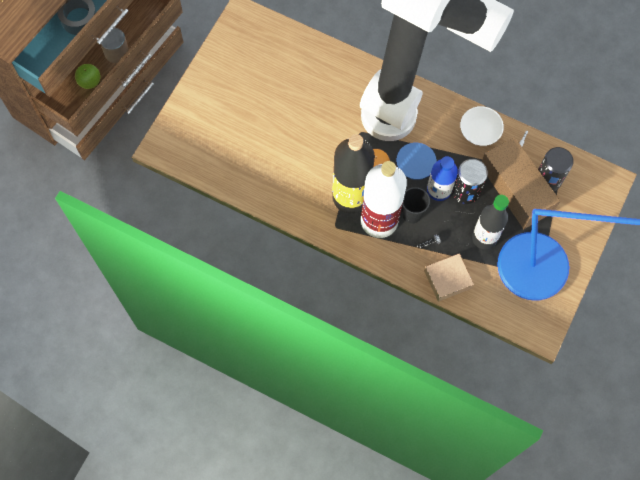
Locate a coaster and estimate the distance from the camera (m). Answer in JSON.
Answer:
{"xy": [416, 160], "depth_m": 2.488}

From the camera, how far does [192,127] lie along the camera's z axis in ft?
8.263

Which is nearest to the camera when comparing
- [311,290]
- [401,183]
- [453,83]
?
[401,183]

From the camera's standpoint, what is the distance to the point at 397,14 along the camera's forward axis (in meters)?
2.126

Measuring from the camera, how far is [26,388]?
3.190 m

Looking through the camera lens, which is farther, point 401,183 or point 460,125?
point 460,125

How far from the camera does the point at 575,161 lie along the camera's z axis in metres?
2.496

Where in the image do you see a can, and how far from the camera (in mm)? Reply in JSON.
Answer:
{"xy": [556, 166], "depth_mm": 2356}

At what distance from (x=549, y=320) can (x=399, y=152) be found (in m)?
0.532

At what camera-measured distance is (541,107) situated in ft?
11.561

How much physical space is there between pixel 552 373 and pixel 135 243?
1.552m

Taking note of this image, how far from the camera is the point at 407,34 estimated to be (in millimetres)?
2169

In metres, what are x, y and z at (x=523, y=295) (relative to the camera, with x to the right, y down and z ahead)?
(0.465, 0.127, 2.364)

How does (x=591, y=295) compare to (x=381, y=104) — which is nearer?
(x=381, y=104)

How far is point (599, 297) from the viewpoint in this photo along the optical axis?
330.0 centimetres

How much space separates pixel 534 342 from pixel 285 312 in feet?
1.981

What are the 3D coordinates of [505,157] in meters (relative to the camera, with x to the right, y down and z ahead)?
(0.433, -0.192, 2.415)

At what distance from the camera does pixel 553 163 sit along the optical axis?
7.738 ft

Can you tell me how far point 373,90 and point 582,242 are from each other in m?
0.605
